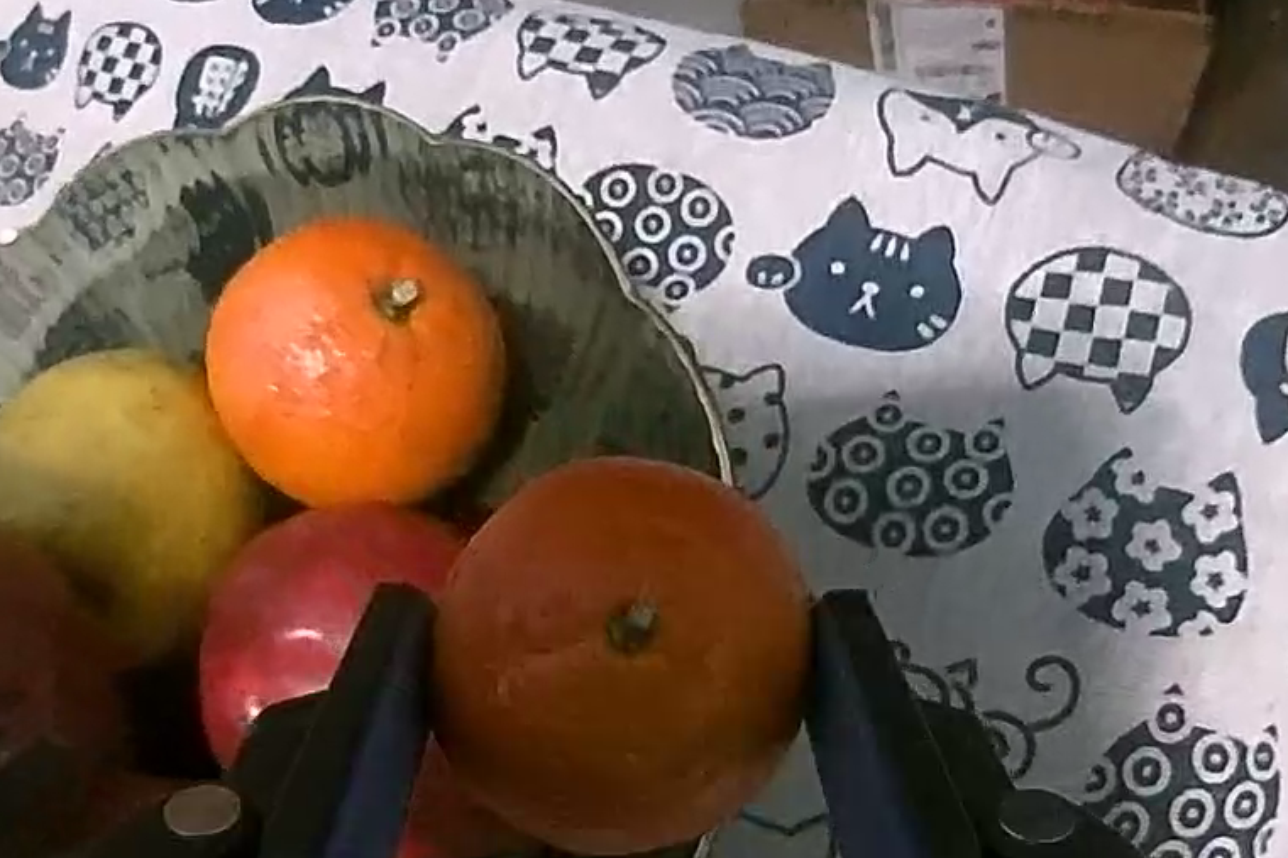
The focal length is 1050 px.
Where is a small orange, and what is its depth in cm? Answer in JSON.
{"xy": [354, 351], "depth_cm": 19.5}
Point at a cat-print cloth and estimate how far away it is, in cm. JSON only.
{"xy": [1275, 533], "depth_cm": 17.1}
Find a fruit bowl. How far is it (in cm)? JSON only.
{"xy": [137, 244], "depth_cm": 28.6}
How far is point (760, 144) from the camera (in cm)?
24.2
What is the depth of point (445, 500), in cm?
23.3
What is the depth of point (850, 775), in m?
0.092
